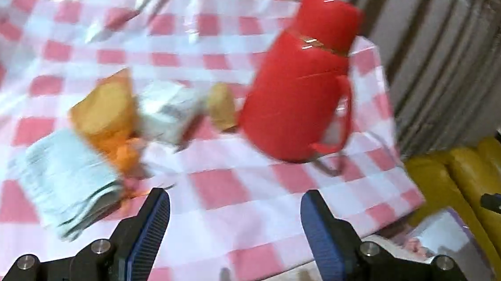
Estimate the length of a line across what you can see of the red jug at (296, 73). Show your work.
Real size ~ 12.4 cm
Edges: (264, 58), (352, 99)
Size in pixels = sqrt((352 - 264)**2 + (99 - 58)**2) = 97 px
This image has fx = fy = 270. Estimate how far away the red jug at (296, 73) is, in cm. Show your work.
Distance = focal length * real size / size in pixels = 270 * 12.4 / 97 = 34.5 cm
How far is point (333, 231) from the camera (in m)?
0.083
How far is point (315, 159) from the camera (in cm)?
40.9
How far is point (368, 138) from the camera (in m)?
0.521
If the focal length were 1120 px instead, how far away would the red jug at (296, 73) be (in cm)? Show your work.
Distance = focal length * real size / size in pixels = 1120 * 12.4 / 97 = 143.2 cm
